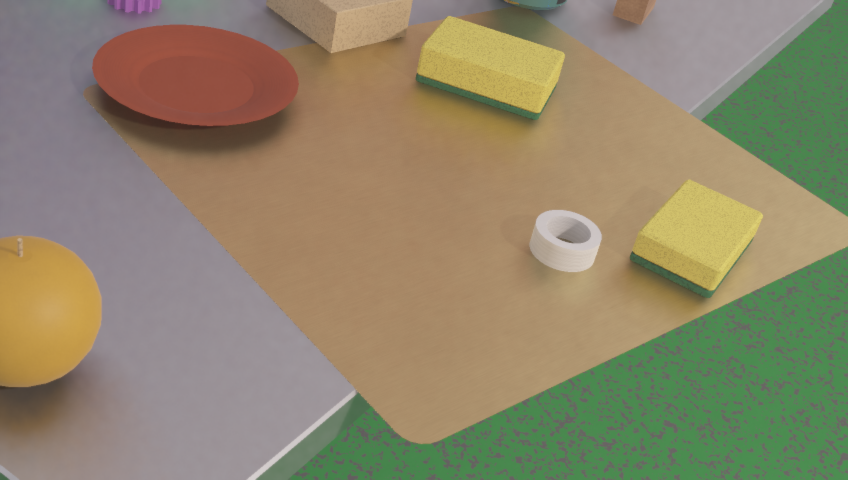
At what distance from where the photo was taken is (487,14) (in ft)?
3.617

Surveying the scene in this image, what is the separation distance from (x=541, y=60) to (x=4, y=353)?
21.50 inches

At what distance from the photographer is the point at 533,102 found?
0.940 m

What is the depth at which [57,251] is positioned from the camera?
23.30 inches

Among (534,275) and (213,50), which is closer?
(534,275)

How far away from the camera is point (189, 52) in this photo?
0.922 meters

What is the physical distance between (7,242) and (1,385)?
74 millimetres

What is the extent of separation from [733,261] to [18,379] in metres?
0.490

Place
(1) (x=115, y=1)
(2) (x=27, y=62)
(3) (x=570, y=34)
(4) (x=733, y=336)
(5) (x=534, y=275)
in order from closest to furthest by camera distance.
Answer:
(5) (x=534, y=275) → (2) (x=27, y=62) → (1) (x=115, y=1) → (3) (x=570, y=34) → (4) (x=733, y=336)

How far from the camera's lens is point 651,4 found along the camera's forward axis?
3.828 ft

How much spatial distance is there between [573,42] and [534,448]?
1048 millimetres

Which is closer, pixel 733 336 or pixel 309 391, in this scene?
pixel 309 391

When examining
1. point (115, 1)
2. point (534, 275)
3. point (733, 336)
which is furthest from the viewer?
point (733, 336)

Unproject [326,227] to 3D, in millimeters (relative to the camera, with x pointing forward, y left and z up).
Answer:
(773, 67, 9)

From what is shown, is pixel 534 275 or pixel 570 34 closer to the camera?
pixel 534 275

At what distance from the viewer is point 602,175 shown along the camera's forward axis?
89.7 centimetres

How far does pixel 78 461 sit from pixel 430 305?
24.6 centimetres

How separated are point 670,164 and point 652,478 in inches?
45.66

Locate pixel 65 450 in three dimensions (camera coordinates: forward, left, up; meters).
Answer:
(0.579, 0.183, -0.108)

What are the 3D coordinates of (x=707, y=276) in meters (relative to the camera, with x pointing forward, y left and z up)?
(0.780, -0.195, -0.025)

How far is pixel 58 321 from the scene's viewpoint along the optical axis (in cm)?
57.2

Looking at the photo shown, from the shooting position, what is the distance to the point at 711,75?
1.086 metres

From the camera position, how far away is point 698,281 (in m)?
0.786
